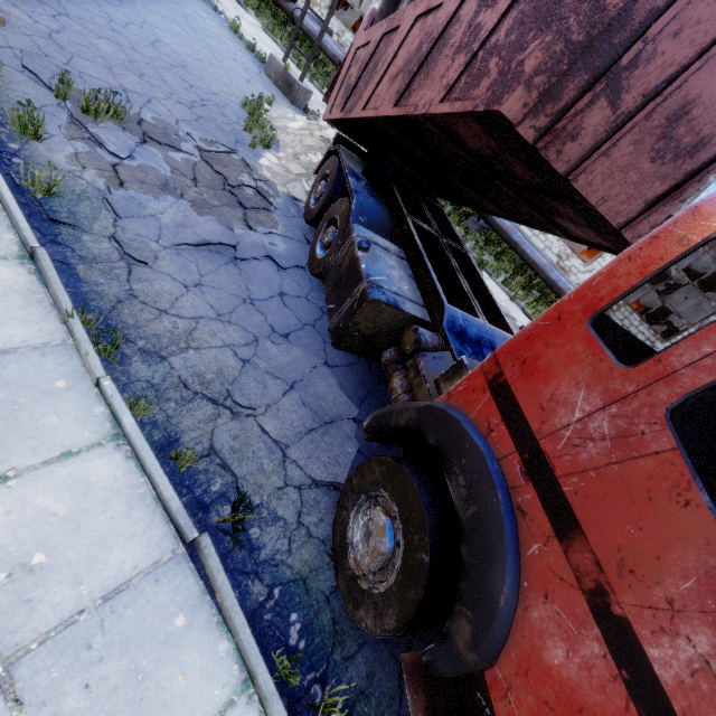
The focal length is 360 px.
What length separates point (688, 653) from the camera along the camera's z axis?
1.23 m

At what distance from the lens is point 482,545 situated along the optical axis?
1898 mm

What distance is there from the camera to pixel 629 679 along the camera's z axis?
1.34 m

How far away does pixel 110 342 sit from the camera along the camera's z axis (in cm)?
329

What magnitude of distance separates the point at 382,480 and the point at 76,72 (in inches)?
301

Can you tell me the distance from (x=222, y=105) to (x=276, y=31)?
38.4 ft

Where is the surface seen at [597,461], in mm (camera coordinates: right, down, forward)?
(1081, 466, 1613)

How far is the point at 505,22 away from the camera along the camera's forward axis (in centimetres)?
299

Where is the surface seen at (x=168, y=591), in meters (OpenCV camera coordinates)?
(-1.30, 1.60, 2.46)

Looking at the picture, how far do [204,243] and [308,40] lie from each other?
22567 mm

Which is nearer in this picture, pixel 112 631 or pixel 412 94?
pixel 112 631

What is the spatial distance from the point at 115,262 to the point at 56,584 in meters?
3.04

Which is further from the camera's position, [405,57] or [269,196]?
[269,196]

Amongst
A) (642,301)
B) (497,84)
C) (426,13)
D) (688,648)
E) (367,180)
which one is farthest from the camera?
(642,301)

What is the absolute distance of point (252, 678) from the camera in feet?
7.89

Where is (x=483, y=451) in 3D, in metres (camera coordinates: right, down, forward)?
(0.72, 0.54, 2.05)

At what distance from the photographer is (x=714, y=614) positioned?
1208 mm

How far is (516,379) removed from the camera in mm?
2062

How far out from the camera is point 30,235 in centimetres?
332

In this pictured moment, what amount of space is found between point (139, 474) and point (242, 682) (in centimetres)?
162

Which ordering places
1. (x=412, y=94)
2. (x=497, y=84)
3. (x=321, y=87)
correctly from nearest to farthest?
(x=497, y=84) < (x=412, y=94) < (x=321, y=87)

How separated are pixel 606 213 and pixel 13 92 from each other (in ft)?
23.6

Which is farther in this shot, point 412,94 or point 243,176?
point 243,176
